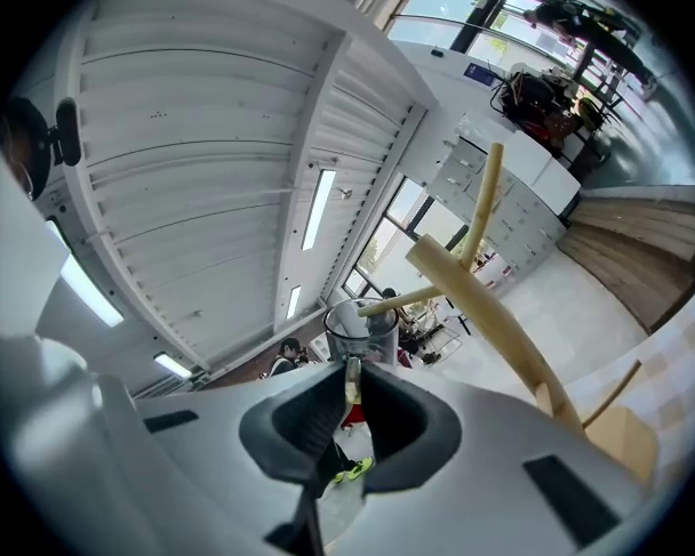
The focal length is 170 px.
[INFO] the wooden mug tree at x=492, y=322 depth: 7.5 cm
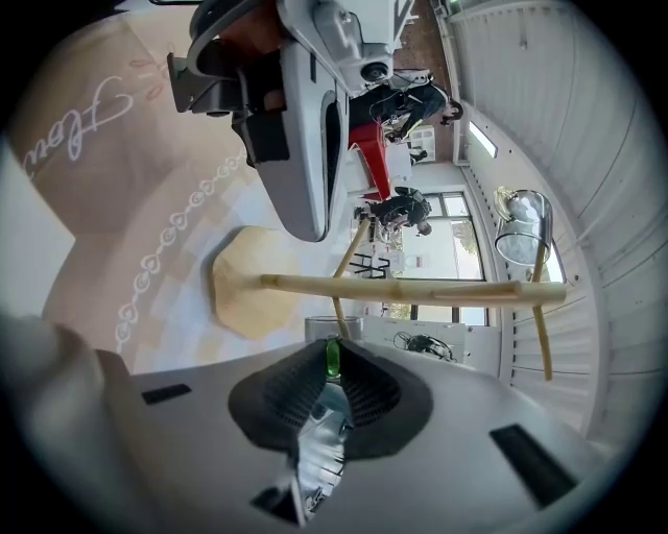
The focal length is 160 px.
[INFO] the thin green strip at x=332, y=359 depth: 9.6 cm
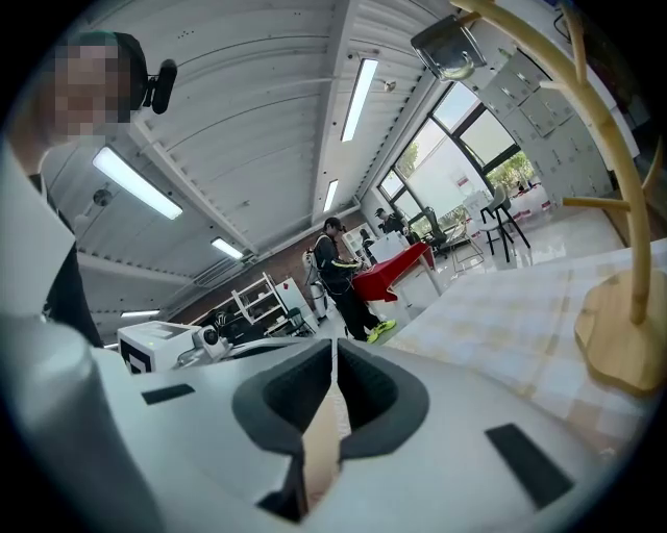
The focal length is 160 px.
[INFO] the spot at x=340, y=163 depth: 306.9 cm
